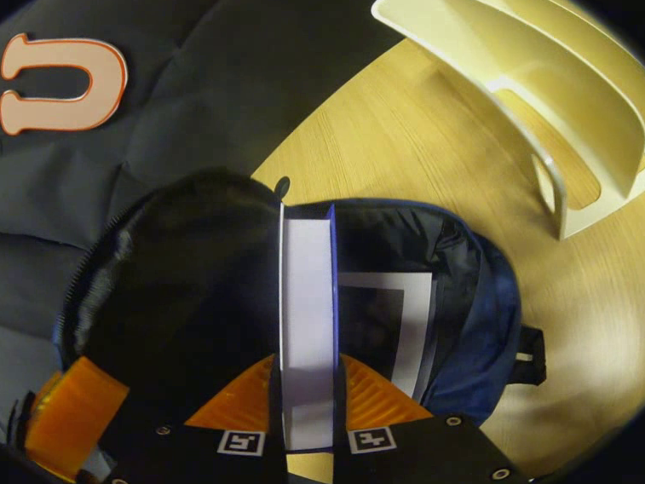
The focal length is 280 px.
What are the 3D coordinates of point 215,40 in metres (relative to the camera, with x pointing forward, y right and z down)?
(0.286, -0.154, -0.356)

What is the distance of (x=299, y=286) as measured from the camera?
0.484 feet

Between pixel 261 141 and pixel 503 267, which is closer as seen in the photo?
pixel 503 267

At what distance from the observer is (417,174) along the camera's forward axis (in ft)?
1.024

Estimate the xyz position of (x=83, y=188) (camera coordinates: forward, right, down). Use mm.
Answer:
(456, -563, -148)

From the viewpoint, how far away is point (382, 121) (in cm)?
36.9

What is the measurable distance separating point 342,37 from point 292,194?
0.350 meters

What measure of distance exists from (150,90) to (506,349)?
616mm

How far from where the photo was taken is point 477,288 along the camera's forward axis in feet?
0.606

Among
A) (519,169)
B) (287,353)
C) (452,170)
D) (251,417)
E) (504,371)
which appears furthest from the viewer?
(452,170)

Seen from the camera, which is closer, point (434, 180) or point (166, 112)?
point (434, 180)

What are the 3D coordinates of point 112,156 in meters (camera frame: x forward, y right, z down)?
(0.444, -0.458, -0.218)

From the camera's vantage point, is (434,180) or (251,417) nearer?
(251,417)

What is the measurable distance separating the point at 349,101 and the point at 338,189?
0.195 m

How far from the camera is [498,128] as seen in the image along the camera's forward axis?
0.755 ft

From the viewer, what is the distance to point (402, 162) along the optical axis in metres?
0.332

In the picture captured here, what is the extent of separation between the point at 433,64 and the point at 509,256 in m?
0.331

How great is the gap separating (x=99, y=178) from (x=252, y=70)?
44.9cm

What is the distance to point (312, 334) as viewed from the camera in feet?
0.450

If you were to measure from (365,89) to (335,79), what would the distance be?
0.077 metres

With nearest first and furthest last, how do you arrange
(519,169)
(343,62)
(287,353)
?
(287,353) → (519,169) → (343,62)

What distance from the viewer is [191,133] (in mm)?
465

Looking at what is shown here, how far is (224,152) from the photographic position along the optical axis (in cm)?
54.9
